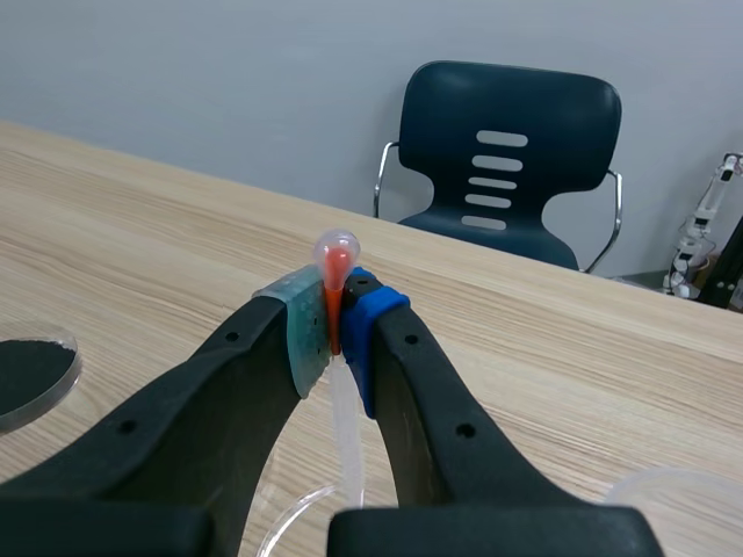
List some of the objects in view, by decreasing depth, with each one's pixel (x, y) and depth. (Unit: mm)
dark blue chair: [495, 144], 953 mm
petri dish with black powder: [41, 361], 287 mm
clear plastic dish: [690, 513], 234 mm
clear plastic dish: [311, 514], 221 mm

